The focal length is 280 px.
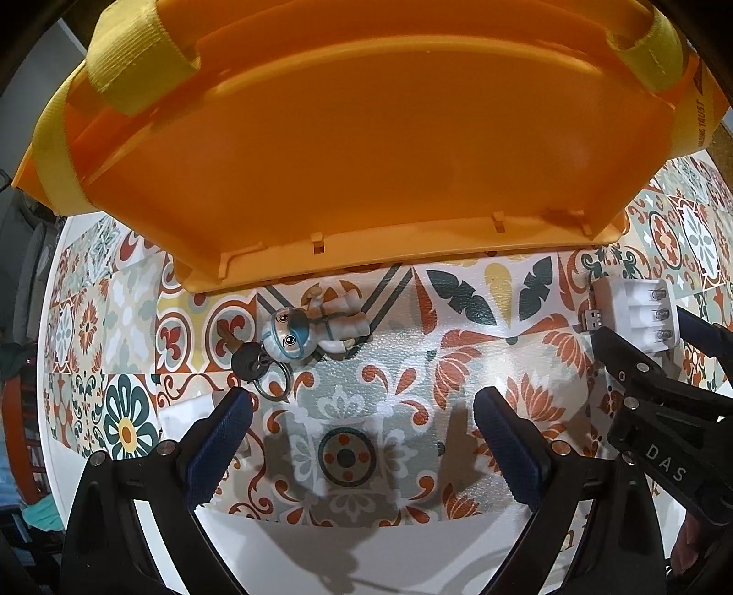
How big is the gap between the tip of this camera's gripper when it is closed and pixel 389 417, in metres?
0.022

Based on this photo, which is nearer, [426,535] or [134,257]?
[426,535]

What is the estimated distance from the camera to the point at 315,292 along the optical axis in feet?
0.503

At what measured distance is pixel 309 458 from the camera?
0.433 feet

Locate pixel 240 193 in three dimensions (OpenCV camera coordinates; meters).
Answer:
(-0.047, -0.045, 0.094)

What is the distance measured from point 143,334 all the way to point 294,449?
0.149 metres

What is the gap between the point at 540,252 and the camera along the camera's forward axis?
0.140m

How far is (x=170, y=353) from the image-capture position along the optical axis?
0.524ft

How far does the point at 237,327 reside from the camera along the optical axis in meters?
0.157

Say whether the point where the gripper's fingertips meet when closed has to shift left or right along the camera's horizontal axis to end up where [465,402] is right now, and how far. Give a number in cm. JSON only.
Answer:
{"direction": "right", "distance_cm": 5.1}

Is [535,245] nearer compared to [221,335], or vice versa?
[535,245]

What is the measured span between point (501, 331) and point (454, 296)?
0.103 feet

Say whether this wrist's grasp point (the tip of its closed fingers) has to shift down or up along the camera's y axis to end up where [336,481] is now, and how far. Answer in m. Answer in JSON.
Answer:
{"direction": "down", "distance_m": 0.054}

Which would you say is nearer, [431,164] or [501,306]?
[431,164]

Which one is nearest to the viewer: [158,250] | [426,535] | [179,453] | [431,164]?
[179,453]

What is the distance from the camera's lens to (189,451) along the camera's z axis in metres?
0.066

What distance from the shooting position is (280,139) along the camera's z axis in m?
0.069

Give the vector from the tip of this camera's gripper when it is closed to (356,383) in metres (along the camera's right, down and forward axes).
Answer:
(-0.003, 0.002, 0.008)

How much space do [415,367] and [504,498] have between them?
0.294 feet

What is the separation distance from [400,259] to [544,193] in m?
0.082

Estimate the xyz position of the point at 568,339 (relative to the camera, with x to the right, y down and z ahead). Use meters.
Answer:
(0.113, 0.015, 0.126)

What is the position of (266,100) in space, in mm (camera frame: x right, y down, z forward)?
(-23, -51, 51)

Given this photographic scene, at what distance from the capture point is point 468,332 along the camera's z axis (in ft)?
0.446

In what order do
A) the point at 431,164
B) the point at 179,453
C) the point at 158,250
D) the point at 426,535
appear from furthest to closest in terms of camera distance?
the point at 158,250, the point at 426,535, the point at 431,164, the point at 179,453

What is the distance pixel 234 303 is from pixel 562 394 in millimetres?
197

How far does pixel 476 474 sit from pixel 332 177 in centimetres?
15.0

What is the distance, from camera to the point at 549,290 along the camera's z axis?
0.134m
